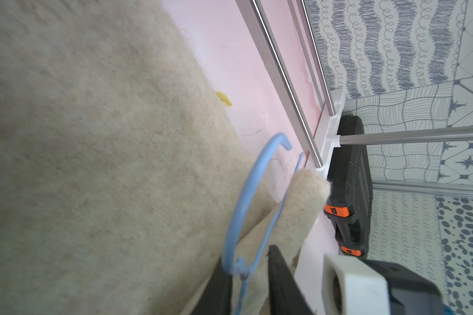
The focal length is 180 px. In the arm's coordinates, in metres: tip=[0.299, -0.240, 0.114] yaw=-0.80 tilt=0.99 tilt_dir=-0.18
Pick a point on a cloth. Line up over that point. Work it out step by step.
Cloth: pixel (126, 163)
Where the gripper would land: (182, 227)
Offset right in the image ≈ -0.037 m
Offset up in the image ≈ 0.047 m
Image right, in the arm's axes = (cos(yaw), sin(yaw)) = (cos(-0.80), sin(-0.80)) = (0.697, -0.717)
Image up, in the arm's axes = (-sin(yaw), cos(yaw)) = (0.717, 0.697)
Move = offset right × image right + offset up × image up = -0.037 × (0.697, -0.717) + 0.047 × (0.717, 0.697) = (0.008, 0.059) m
New position = tip + move = (0.299, -0.240) + (0.008, 0.059) = (0.307, -0.181) m
Length of the move = √(0.008² + 0.059²) = 0.060 m
Lined up already (within 0.02 m)? 0.060 ≥ 0.02, so no
